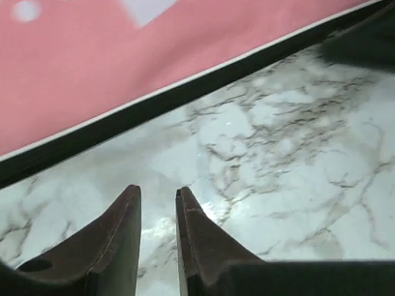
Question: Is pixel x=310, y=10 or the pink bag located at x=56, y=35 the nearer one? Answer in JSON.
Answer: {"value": "pink bag located at x=56, y=35"}

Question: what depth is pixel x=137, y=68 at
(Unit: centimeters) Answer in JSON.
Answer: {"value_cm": 22.3}

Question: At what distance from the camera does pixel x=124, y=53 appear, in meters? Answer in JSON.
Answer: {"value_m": 0.217}

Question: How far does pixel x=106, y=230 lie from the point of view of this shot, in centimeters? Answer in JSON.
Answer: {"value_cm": 9.7}

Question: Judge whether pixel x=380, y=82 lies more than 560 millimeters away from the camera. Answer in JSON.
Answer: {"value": false}

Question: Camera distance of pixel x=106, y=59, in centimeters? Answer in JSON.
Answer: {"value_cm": 21.4}

